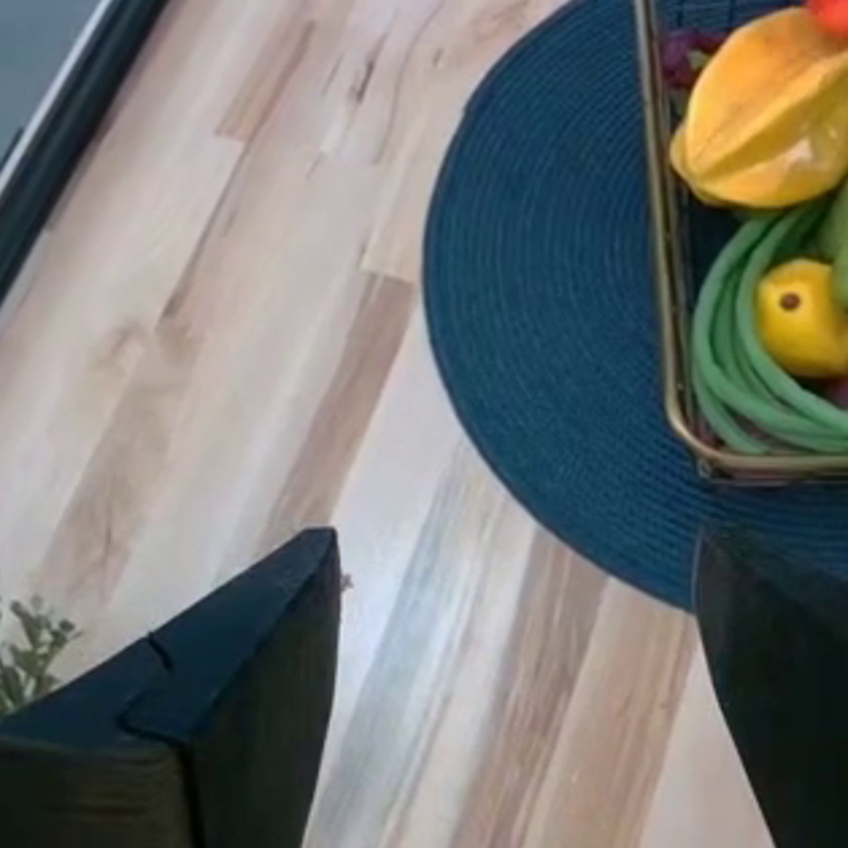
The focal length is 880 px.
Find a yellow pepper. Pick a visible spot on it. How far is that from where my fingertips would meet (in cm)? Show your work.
Where the fingertips would meet: at (516, 566), depth: about 11.0 cm
Yellow pepper: at (781, 106), depth: about 33.9 cm
Ahead = object depth - fingertip depth = 33.9 - 11.0 = 22.9 cm
Right of the fingertips: about 12.5 cm
Down from the fingertips: about -13.9 cm
Straight-line distance = sqrt(ahead^2 + right^2 + down^2) = sqrt(22.9^2 + 12.5^2 + (-13.9)^2) = 29.6 cm
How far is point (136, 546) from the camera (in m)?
0.43
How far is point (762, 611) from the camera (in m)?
0.09
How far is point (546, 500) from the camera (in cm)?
40.9
